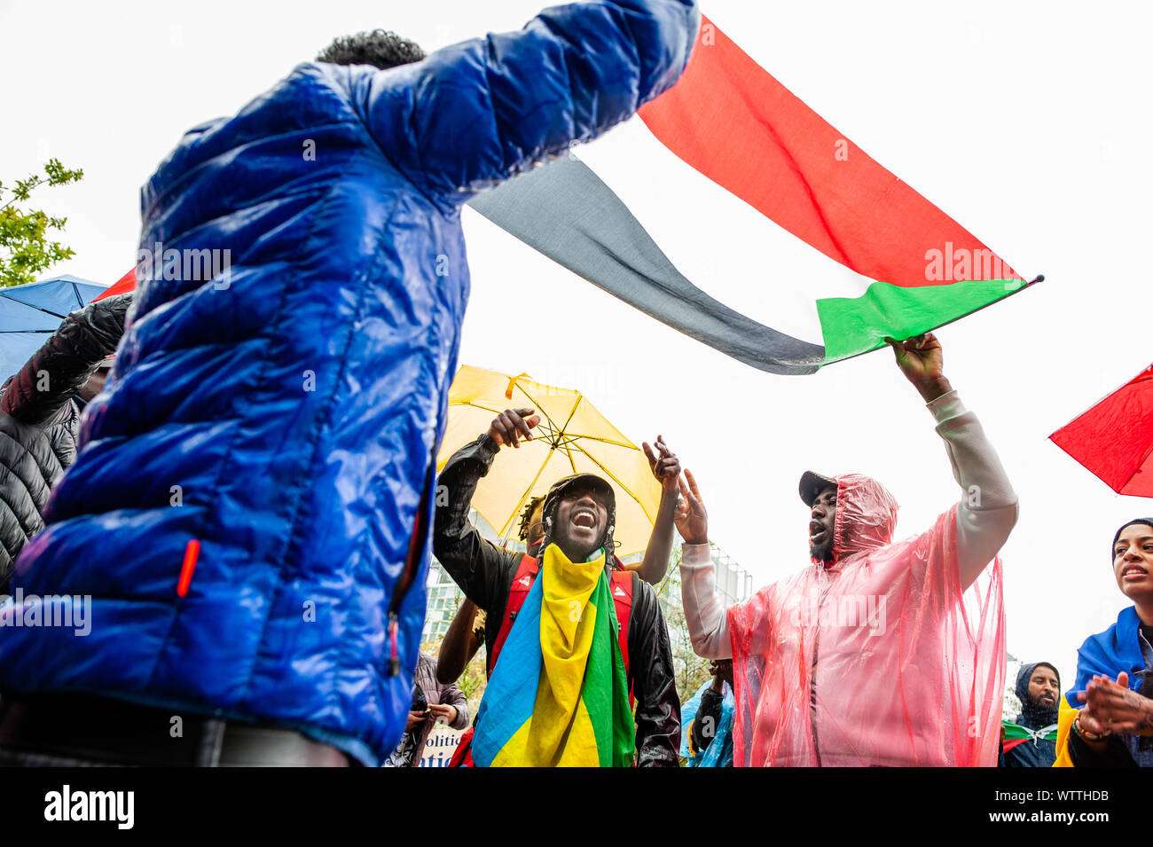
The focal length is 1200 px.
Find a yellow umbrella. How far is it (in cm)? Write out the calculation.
Pixel: (548, 453)
Endpoints: (449, 400), (656, 508)
Size in the image = √((656 - 449)² + (508 - 400)²) = 233 px
True size ≈ 96.3 cm
Distance = focal length · true size / size in the image = 1200 · 96.3 / 233 = 496.0 cm
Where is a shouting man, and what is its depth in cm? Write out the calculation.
Pixel: (561, 623)
Endpoints: (496, 419), (610, 765)
Size in the image = √((610 - 496)² + (765 - 419)²) = 364 px
True size ≈ 97.6 cm
Distance = focal length · true size / size in the image = 1200 · 97.6 / 364 = 321.8 cm
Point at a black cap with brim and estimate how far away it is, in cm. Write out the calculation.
Pixel: (584, 480)
Endpoints: (549, 489), (615, 492)
Size in the image = √((615 - 549)² + (492 - 489)²) = 66 px
True size ≈ 19.9 cm
Distance = focal length · true size / size in the image = 1200 · 19.9 / 66 = 361.8 cm
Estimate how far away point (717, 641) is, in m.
3.556
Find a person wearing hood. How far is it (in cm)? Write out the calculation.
Pixel: (869, 613)
Endpoints: (787, 765), (976, 419)
Size in the image = √((976 - 787)² + (765 - 419)²) = 394 px
True size ≈ 101.6 cm
Distance = focal length · true size / size in the image = 1200 · 101.6 / 394 = 309.4 cm
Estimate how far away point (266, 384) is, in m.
1.696
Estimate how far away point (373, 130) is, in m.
1.811
